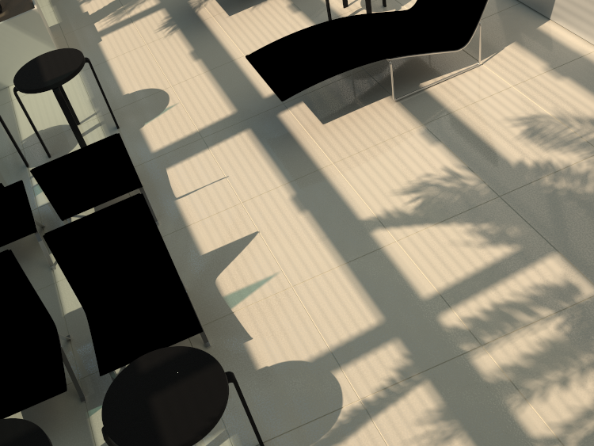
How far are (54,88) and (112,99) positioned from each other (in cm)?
126

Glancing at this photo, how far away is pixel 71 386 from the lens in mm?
4627

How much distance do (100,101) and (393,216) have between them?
12.5ft

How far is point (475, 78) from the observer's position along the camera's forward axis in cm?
647

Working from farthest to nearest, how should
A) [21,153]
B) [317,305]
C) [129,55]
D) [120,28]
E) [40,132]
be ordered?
[120,28] → [129,55] → [40,132] → [21,153] → [317,305]

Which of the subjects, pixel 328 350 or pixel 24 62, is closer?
pixel 328 350

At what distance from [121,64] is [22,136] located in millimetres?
1427

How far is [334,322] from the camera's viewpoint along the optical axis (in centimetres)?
463

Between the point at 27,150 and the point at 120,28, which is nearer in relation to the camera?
the point at 27,150

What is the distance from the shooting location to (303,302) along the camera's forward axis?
4.82 meters

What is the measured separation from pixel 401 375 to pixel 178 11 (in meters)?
6.12

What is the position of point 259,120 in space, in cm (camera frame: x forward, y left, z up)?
(670, 35, 91)

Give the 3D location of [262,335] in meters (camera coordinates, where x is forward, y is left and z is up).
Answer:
(4.66, 0.23, -0.75)

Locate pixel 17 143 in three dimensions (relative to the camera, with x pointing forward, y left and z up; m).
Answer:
(7.35, 2.90, 0.81)

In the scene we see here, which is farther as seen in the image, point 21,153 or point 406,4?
point 406,4

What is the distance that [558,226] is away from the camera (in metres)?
4.91

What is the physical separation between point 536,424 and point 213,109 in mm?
4456

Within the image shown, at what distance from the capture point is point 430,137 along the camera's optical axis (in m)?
5.97

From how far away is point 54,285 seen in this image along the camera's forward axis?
5502mm

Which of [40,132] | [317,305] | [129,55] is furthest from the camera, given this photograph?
[129,55]

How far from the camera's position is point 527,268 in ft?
15.3

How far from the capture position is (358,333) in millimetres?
4508

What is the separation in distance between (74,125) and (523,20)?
4.22 metres
